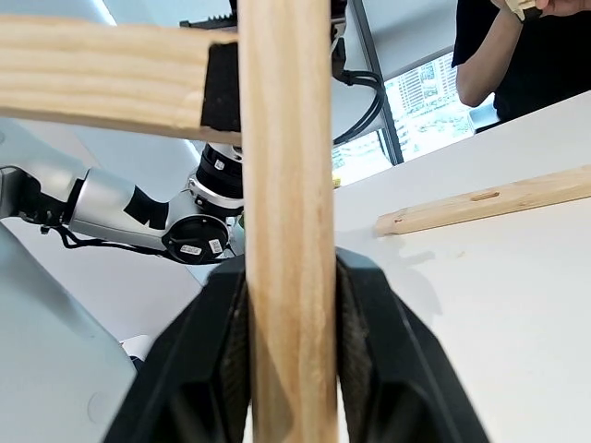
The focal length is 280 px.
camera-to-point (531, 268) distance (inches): 10.3
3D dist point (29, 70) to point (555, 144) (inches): 21.8
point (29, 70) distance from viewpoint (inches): 3.4
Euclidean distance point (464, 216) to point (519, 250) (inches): 3.4
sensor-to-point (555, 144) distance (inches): 15.5
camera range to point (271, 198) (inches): 2.9
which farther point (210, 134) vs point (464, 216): point (464, 216)
